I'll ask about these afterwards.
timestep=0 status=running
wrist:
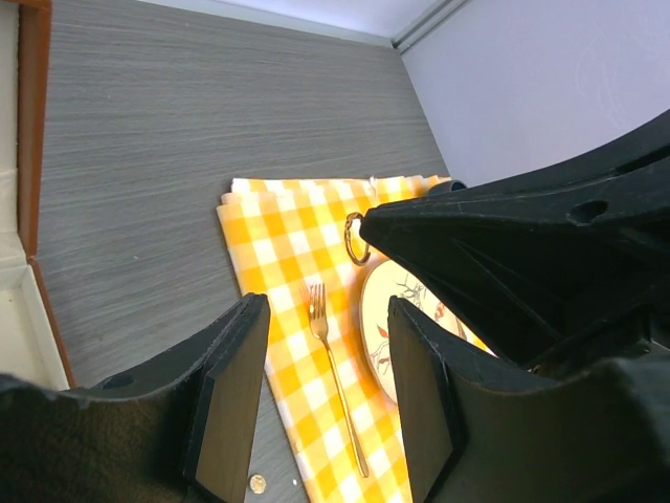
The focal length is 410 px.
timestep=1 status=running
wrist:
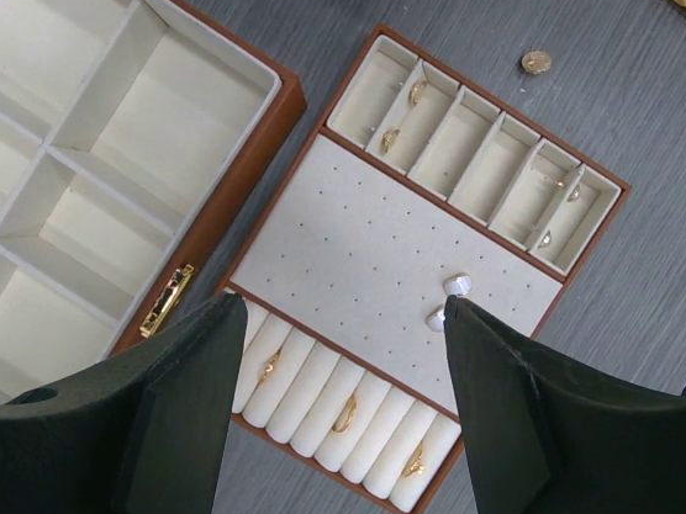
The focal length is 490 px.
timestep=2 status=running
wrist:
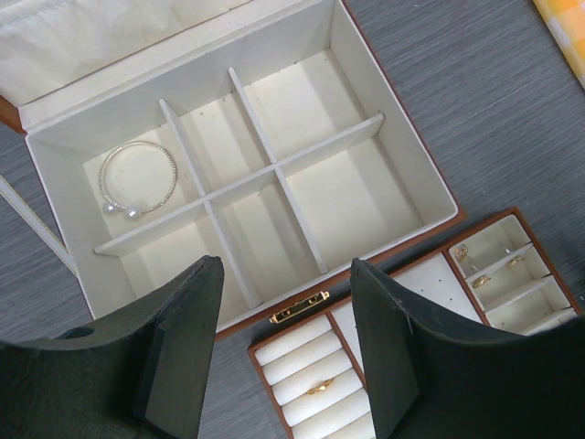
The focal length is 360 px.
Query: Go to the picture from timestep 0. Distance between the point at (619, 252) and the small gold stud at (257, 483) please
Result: 35.3 cm
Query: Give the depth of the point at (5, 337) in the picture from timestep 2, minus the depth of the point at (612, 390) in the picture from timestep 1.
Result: 19.4 cm
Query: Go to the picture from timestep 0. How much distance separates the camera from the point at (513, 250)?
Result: 13.1 cm
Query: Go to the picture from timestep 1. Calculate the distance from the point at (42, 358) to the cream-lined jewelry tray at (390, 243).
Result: 20.0 cm
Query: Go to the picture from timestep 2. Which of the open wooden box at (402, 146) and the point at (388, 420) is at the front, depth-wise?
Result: The point at (388, 420)
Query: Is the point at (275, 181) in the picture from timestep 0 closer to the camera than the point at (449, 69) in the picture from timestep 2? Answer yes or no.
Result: No
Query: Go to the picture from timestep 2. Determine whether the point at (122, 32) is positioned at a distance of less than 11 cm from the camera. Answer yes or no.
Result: No
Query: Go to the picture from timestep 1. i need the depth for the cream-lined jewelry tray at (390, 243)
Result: 24.6 cm
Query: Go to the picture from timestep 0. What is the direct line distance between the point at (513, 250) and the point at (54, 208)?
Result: 33.8 cm
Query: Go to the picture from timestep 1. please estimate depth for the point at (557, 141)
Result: 24.0 cm
